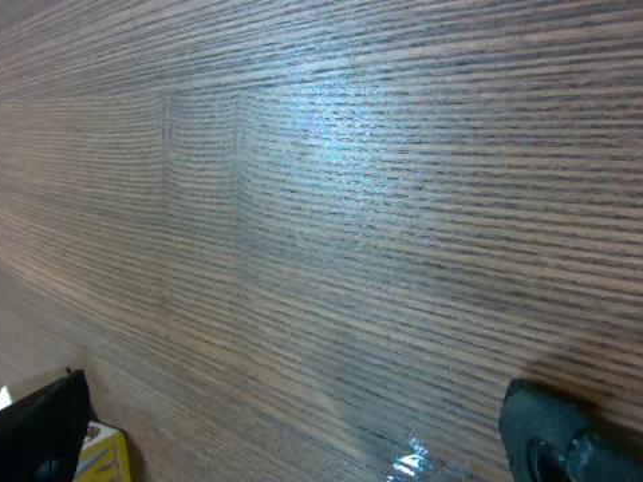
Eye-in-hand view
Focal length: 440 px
measured depth of pixel (93, 52) (centimeters):
15.3
camera range to pixel (23, 111) (centimeters):
18.4
pixel (615, 123) or pixel (427, 433) farther away:
pixel (427, 433)
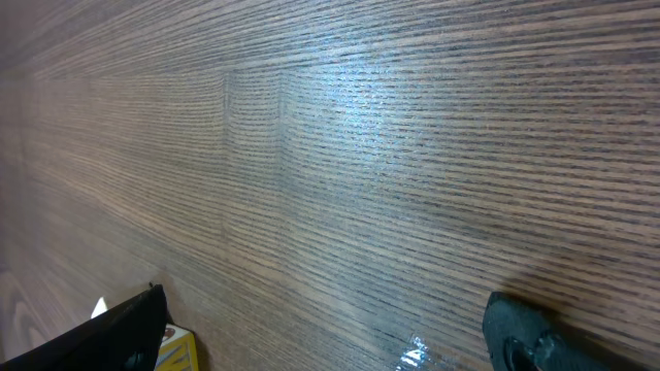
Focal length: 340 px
measured depth of pixel (644, 22) (centimeters):
7.1
camera range to pixel (651, 145) (centimeters):
7.3
pixel (376, 163) or pixel (182, 167) farther away:
pixel (182, 167)
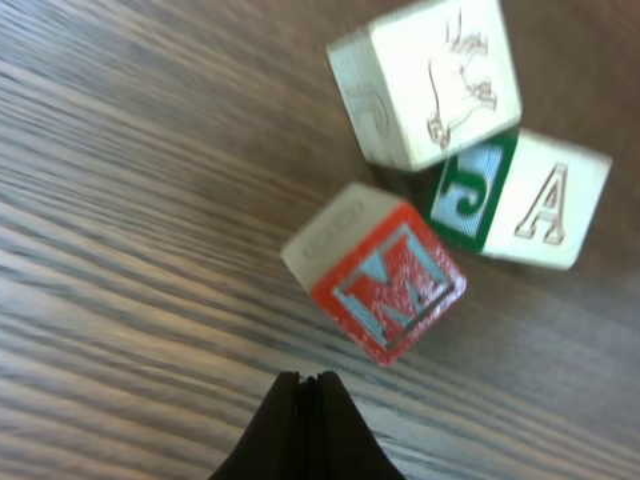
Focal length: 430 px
measured depth of pixel (16, 408) (centimeters):
11.1
camera range to pixel (512, 351) (centimeters):
15.6
pixel (626, 79) or pixel (150, 146) farther away:
pixel (626, 79)
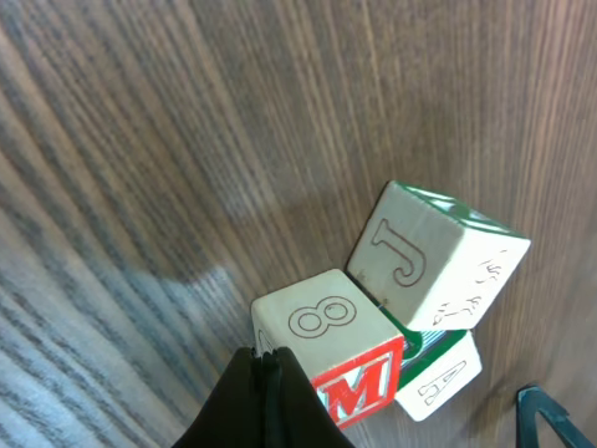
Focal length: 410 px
measured depth of pixel (14, 426) (centimeters):
9.5
camera range to pixel (189, 310) (centimeters):
10.5
